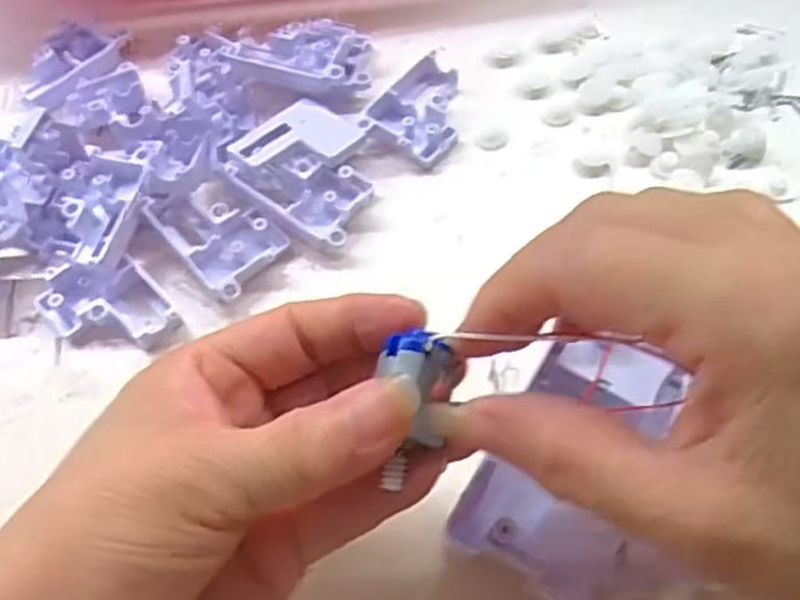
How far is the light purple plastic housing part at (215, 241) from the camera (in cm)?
28.8
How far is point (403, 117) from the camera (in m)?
0.313
